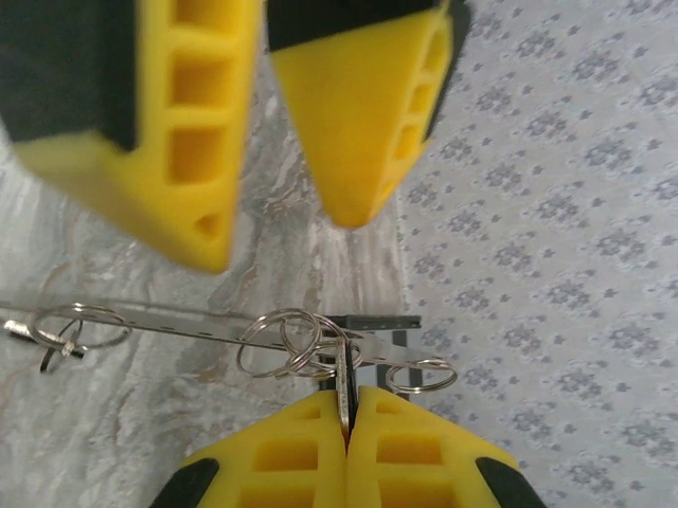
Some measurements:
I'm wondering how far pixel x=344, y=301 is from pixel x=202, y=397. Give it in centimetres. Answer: 22.5 cm
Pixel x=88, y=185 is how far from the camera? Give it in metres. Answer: 0.061 m
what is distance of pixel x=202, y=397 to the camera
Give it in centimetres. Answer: 35.8 cm
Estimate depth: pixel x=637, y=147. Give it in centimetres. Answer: 50.3 cm
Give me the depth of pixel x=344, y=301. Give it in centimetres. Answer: 53.3 cm
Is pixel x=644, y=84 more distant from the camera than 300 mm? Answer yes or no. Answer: yes
